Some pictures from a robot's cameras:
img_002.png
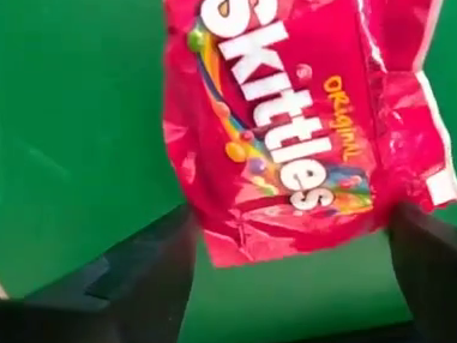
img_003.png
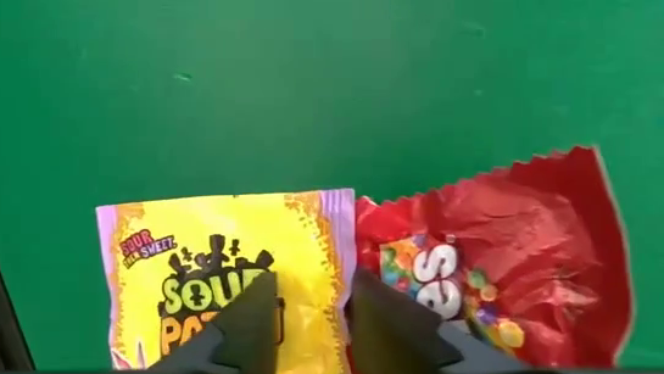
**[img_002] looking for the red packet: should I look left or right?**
right

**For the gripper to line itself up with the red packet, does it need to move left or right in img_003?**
right

